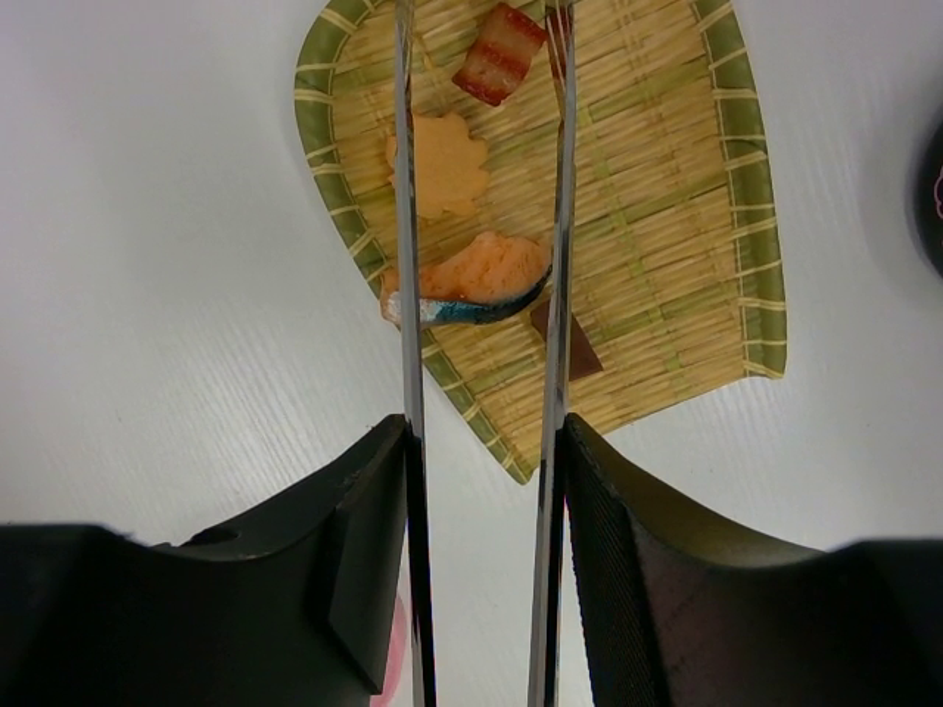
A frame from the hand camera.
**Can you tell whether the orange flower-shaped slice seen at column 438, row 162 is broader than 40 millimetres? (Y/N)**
N

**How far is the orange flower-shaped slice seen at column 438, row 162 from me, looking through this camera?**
around 23.0 centimetres

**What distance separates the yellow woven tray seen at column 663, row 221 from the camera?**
around 24.4 centimetres

